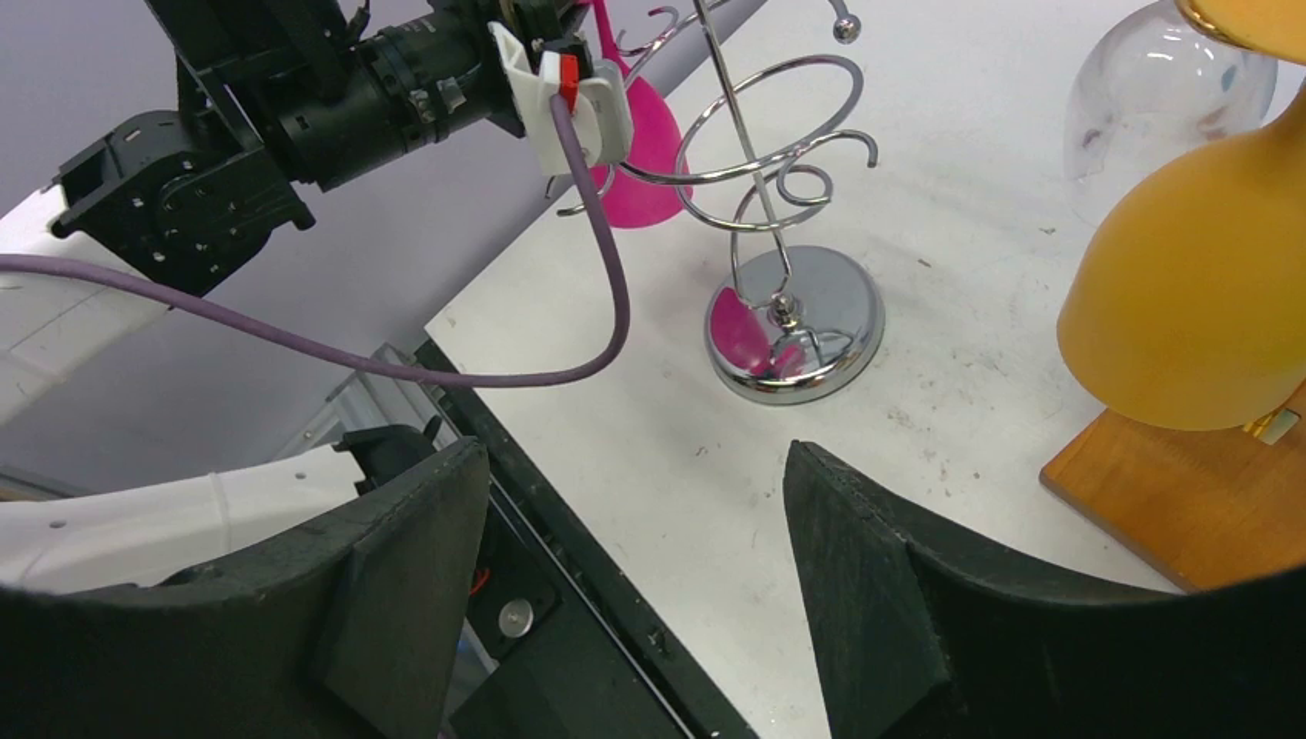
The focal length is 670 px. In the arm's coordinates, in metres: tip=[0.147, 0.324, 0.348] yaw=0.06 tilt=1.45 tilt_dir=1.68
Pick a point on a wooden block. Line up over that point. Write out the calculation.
Wooden block: pixel (1189, 493)
Spot straight below the gripper: (860, 671)
Offset right in the image ≈ 0.202 m
Offset up in the image ≈ 0.078 m
Image right, in the arm's axes = (cos(yaw), sin(yaw)) = (cos(0.06), sin(0.06)) = (0.998, 0.060)
Image up, in the arm's axes = (-sin(yaw), cos(yaw)) = (-0.060, 0.998)
Move = offset right * image right + offset up * image up = 0.202 * (0.998, 0.060) + 0.078 * (-0.060, 0.998) = (0.197, 0.090) m
Target = tip + move = (0.147, 0.324) + (0.197, 0.090) = (0.344, 0.414) m
Length of the move = sqrt(0.197^2 + 0.090^2) = 0.217 m
Lined up to begin with (within 0.02 m)? 0.217 >= 0.02, so no
